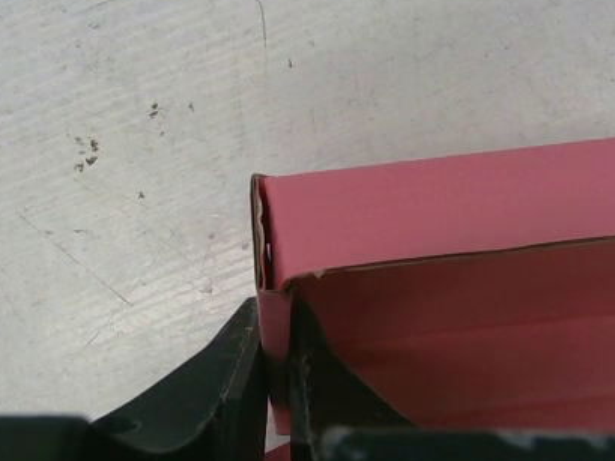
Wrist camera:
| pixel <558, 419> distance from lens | 6.4 inches |
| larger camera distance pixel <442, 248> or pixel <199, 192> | pixel <199, 192> |
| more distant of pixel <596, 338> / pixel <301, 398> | pixel <596, 338> |
